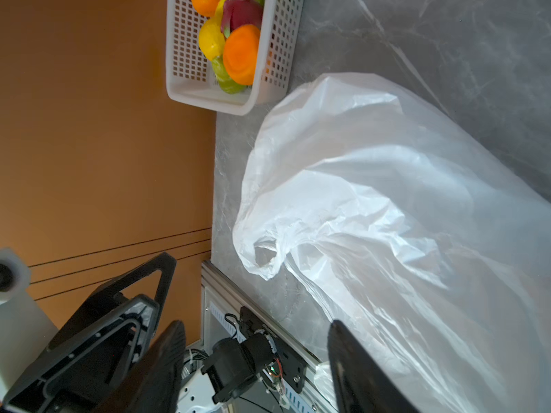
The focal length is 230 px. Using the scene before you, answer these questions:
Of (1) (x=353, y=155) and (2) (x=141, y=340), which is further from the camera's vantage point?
(1) (x=353, y=155)

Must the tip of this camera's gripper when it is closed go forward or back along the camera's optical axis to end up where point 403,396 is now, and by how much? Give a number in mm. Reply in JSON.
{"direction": "back", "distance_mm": 32}

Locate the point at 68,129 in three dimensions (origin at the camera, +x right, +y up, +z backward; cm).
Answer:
(-41.1, 14.3, -42.0)

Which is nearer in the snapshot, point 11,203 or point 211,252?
point 11,203

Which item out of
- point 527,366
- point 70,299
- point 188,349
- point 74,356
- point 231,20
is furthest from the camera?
point 188,349

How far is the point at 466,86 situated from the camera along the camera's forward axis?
0.25 meters

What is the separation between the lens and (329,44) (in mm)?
348

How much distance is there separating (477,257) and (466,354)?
0.243 ft

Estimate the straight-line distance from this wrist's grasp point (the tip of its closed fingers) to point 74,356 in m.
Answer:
0.11

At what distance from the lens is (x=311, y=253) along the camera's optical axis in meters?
0.31

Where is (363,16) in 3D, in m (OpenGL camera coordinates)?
(0.115, 0.236, -0.312)

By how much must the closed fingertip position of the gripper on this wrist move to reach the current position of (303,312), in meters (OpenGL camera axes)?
(0.060, -0.139, -0.352)

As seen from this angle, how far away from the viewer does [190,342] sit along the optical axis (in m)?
0.78

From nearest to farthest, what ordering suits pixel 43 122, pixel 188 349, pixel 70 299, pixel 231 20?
pixel 231 20 < pixel 43 122 < pixel 70 299 < pixel 188 349

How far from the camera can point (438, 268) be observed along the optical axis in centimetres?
16.3

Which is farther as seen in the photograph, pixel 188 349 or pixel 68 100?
pixel 188 349

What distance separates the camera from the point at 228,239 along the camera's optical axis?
60.3 centimetres

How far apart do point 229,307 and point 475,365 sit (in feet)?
1.87

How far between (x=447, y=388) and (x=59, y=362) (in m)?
0.22

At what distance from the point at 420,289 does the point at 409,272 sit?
1.2 cm

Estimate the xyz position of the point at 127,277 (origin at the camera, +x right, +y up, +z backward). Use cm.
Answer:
(-13.0, -5.8, -19.3)

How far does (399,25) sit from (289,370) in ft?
1.84

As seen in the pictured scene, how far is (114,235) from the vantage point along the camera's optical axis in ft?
1.73

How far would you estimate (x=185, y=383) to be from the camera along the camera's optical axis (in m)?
0.41

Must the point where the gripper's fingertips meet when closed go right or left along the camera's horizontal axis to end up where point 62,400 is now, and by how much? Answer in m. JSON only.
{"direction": "left", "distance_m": 0.113}

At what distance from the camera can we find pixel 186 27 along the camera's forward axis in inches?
19.90

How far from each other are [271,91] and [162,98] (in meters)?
0.32
